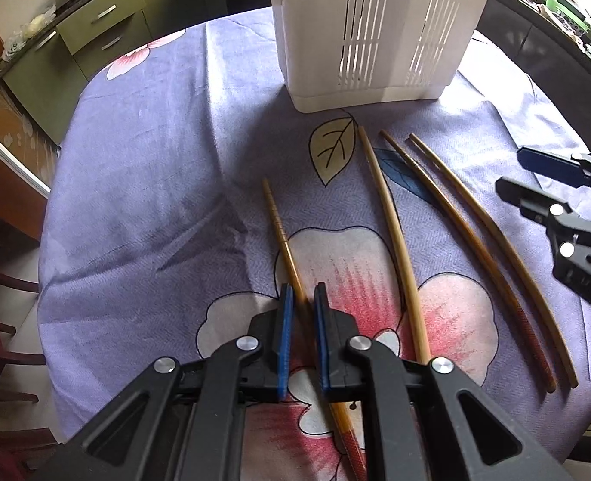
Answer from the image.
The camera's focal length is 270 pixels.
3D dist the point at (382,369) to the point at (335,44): 6 inches.
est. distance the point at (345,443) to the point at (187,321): 4 inches.
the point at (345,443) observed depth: 4 inches.
